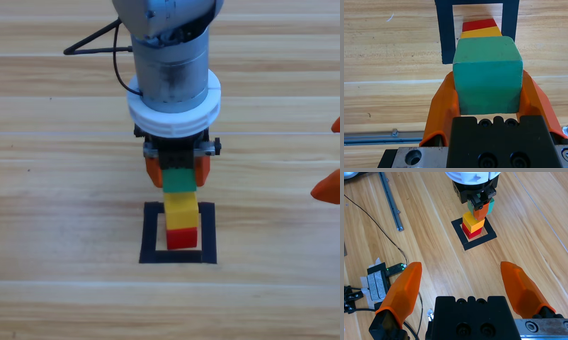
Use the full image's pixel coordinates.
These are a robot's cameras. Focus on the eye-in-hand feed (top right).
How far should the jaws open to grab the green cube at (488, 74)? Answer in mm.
About 42 millimetres across.

